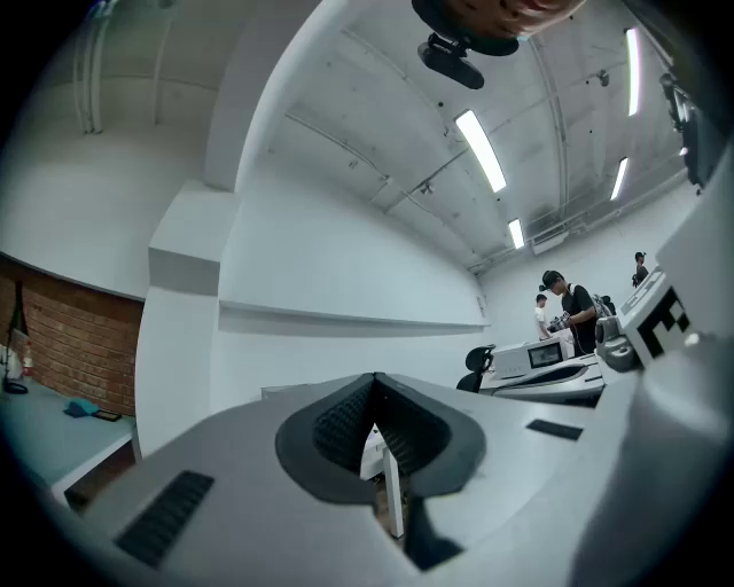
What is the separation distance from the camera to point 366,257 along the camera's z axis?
1.70 m

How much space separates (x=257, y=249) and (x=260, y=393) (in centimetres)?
91.6

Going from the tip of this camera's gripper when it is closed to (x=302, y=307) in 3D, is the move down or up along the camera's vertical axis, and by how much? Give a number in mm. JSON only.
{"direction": "down", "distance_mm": 53}

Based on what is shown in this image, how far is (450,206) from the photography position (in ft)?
7.85

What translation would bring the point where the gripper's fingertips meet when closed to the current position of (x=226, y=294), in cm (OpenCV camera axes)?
(-80.5, -3.9, 69.7)

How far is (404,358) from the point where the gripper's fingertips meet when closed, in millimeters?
1812

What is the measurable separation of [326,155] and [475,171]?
6.244ft

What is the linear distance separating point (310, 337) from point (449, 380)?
6.742 feet

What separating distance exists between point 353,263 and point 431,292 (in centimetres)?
131.1

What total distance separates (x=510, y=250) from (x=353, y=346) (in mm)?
4317

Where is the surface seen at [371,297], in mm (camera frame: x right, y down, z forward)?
(14, 53, 1536)

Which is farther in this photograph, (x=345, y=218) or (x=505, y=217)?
(x=505, y=217)

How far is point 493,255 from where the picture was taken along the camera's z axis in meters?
3.62

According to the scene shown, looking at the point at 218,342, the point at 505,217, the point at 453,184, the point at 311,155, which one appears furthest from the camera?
the point at 505,217

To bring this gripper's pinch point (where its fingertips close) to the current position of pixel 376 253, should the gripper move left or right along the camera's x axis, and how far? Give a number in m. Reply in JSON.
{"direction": "right", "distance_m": 0.070}

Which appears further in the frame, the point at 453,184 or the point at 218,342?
the point at 453,184

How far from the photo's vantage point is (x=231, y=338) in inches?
34.15

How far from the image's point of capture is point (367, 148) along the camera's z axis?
1564mm

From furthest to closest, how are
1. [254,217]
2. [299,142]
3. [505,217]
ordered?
[505,217]
[299,142]
[254,217]

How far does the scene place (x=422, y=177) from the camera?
6.261ft

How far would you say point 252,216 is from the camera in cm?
105.6

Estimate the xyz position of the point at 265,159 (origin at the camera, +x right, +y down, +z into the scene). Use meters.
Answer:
(-1.003, -1.274, 1.284)

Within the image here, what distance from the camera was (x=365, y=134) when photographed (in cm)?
142.3

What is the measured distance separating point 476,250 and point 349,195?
121.05 inches

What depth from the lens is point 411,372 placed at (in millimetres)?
1750

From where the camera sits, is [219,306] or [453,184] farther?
[453,184]

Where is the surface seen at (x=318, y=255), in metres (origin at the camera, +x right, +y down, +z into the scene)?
(-0.407, -0.291, 1.330)
